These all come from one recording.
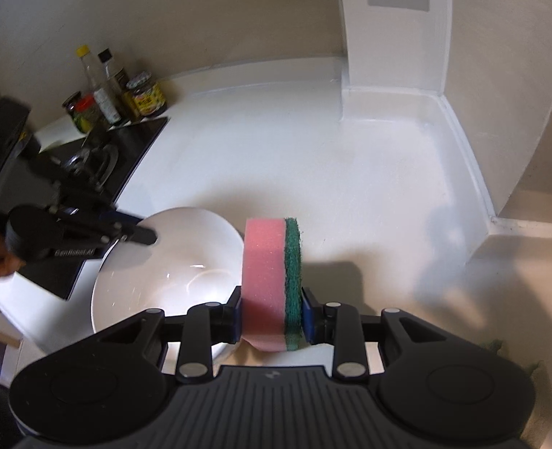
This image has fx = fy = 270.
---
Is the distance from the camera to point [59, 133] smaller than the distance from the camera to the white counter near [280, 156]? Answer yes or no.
No.
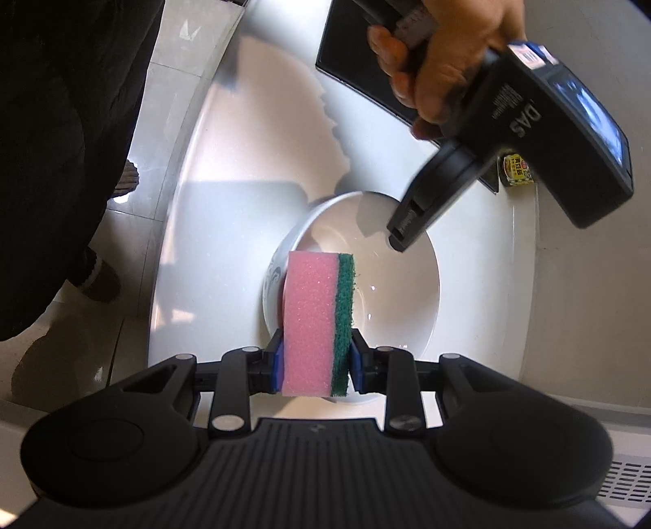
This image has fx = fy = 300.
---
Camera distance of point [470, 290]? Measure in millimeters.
420mm.
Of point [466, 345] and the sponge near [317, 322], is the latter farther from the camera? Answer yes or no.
No.
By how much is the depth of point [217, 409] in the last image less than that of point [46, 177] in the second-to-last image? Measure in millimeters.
113mm.
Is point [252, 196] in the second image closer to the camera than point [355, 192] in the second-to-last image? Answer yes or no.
Yes.
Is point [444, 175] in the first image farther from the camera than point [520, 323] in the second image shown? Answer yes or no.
No.
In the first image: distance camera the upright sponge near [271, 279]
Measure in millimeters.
128mm.
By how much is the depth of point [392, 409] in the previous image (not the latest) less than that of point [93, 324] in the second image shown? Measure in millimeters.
808mm.
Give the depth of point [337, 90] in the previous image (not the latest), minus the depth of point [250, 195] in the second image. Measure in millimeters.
201mm.
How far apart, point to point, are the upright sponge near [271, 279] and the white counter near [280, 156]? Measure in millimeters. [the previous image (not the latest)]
262mm.
